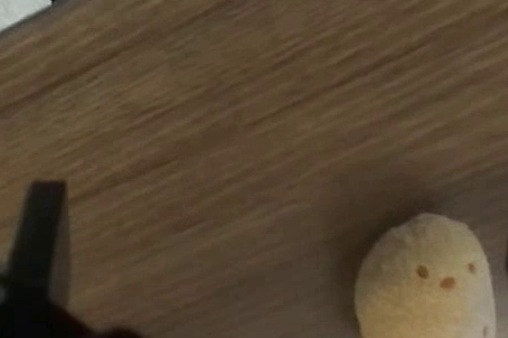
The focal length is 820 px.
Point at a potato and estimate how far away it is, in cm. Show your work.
Location: (426, 303)
Edge pixels: (353, 305), (495, 295)
Apparent size = sqrt((495 - 353)**2 + (305 - 295)**2) = 142 px
Real size ~ 4.1 cm
Distance = focal length * real size / apparent size = 820 * 4.1 / 142 = 23.7 cm
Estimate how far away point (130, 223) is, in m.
0.269
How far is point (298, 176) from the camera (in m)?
0.264
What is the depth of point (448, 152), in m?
0.261
